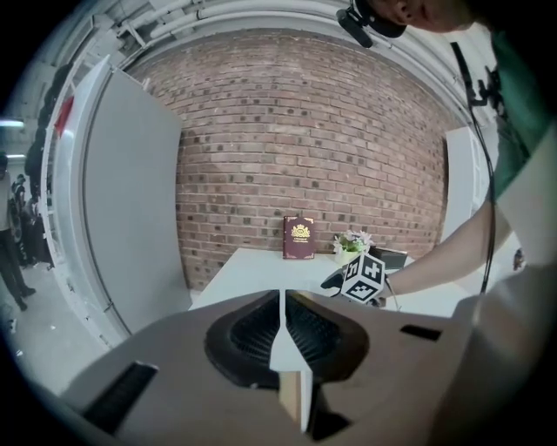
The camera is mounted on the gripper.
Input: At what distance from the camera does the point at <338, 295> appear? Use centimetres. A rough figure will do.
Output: Looks like 29 centimetres.
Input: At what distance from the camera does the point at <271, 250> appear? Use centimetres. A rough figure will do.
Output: Looks like 77 centimetres.
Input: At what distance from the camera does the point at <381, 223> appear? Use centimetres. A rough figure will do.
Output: Looks like 76 centimetres.
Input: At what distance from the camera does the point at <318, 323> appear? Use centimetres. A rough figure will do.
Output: Looks like 6 centimetres.
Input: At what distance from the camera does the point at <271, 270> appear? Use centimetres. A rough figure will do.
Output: Looks like 56 centimetres.
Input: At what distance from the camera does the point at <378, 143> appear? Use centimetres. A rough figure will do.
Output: Looks like 65 centimetres.
